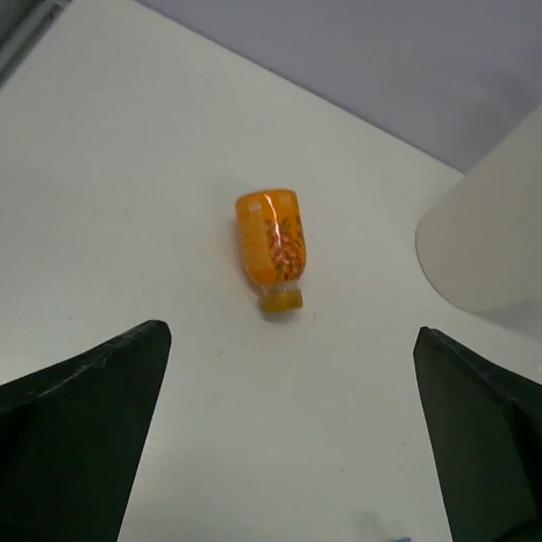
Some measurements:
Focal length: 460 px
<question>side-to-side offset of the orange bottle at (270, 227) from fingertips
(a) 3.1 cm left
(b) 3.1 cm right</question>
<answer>(a)</answer>
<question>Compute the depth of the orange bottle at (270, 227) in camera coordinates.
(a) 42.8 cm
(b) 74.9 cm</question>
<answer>(a)</answer>
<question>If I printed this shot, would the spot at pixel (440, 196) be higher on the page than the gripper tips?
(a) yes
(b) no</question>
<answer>(a)</answer>
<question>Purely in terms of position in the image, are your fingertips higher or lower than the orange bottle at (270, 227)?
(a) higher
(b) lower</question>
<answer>(b)</answer>
